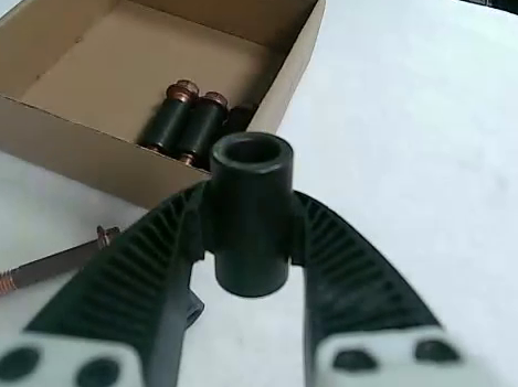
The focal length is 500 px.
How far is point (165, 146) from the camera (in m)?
0.269
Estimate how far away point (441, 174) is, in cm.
29.4
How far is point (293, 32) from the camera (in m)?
0.334
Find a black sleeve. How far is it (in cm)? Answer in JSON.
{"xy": [252, 193], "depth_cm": 11.5}
